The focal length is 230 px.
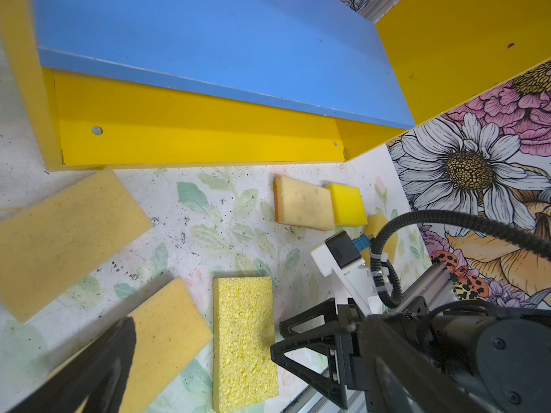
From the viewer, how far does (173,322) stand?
0.709ft

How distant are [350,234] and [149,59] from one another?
1.403 ft

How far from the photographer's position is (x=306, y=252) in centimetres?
38.4

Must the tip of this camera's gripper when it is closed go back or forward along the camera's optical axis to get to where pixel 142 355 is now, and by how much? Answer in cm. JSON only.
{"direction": "forward", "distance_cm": 9.8}

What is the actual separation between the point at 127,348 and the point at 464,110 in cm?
82.7

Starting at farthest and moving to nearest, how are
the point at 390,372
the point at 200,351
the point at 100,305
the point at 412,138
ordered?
the point at 412,138 → the point at 200,351 → the point at 100,305 → the point at 390,372

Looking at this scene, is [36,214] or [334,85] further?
[334,85]

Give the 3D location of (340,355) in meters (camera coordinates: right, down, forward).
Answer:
(0.058, 0.127, 0.226)

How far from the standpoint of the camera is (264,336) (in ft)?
0.923

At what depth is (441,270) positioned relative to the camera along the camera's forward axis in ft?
2.295

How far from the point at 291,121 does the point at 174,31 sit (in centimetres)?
29.4

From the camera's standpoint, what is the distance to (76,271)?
17.8cm

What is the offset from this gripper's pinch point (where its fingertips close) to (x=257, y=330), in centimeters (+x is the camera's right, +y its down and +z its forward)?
(-1.1, 8.8, 18.3)

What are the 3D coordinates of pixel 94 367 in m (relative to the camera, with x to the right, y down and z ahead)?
(-0.054, 0.045, 0.065)

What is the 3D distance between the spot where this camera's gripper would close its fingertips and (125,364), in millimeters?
47

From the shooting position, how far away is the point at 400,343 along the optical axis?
0.280ft

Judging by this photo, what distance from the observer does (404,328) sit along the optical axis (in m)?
0.246

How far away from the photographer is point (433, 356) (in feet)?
0.753

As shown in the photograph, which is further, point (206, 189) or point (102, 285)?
point (206, 189)

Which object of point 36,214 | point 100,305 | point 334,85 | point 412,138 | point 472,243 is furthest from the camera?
point 412,138

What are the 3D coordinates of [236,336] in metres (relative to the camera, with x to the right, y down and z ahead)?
(-0.045, 0.135, 0.260)

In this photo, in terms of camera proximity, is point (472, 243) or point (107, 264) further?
point (472, 243)

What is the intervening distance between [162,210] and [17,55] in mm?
173

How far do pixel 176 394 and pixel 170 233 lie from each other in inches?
5.81

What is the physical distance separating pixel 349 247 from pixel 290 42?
21.2cm

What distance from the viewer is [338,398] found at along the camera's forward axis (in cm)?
22.9

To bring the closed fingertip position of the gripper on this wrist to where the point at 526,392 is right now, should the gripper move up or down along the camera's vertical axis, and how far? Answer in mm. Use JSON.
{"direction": "down", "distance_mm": 56}
